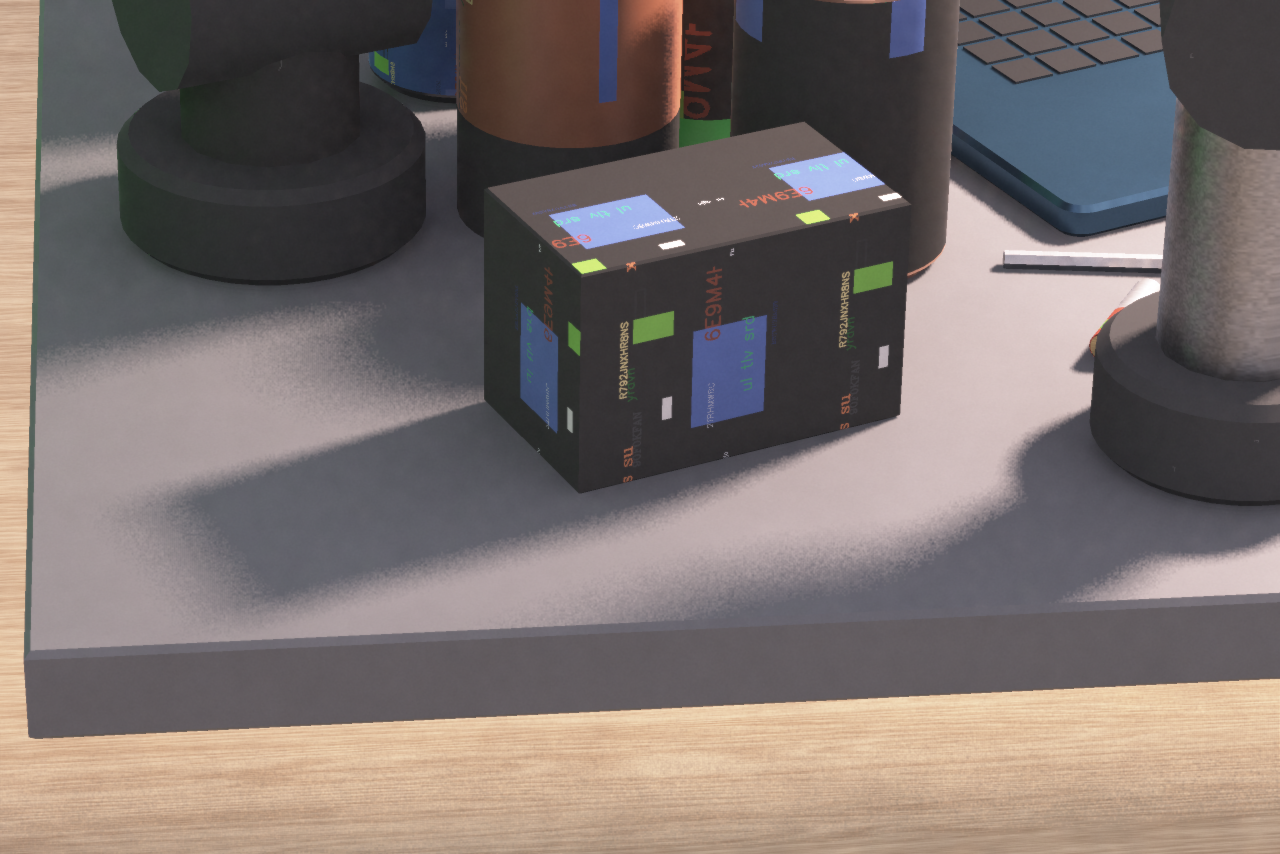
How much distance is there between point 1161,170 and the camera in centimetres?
145.2

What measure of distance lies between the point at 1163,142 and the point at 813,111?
0.169m

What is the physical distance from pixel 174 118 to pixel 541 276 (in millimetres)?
213

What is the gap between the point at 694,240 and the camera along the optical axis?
4.126 ft

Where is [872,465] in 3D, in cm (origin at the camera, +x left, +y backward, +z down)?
(-7.2, -129.2, 1.2)

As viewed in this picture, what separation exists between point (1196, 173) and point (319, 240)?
303 mm

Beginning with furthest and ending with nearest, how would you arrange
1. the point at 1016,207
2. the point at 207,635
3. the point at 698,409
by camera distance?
the point at 1016,207 → the point at 698,409 → the point at 207,635

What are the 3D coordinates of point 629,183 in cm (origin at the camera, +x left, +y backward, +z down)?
(0.3, -129.1, -7.5)

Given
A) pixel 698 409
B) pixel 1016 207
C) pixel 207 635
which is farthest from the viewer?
pixel 1016 207

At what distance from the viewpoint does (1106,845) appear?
2559 mm

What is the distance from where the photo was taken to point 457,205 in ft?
4.731

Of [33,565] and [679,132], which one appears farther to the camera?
[679,132]

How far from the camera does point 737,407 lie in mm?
1287

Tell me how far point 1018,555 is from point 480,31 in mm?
276

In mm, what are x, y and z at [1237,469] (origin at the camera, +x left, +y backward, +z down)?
(-180, -1263, 13)

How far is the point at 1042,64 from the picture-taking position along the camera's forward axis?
5.017 feet

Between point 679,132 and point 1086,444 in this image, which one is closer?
point 1086,444

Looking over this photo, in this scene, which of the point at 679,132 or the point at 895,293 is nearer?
the point at 895,293

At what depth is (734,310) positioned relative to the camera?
1269 millimetres

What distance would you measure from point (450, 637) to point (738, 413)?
136 mm

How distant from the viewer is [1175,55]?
1.209 m

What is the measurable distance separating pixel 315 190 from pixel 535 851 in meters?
1.214

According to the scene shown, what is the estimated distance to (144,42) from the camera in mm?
1382
